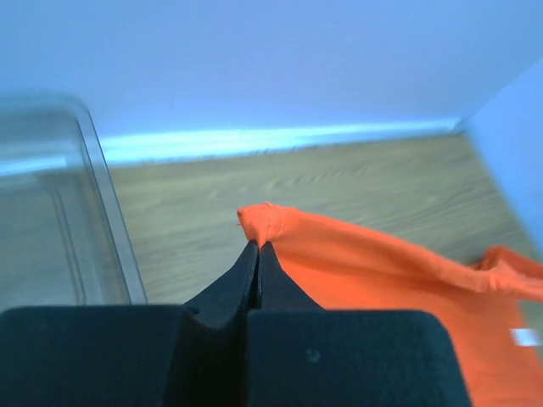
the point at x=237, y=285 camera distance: 9.3 centimeters
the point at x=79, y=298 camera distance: 37.5 centimeters
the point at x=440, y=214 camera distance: 61.1 centimeters
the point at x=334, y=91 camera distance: 53.7 centimeters
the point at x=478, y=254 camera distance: 59.4 centimeters
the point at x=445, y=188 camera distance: 64.5 centimeters
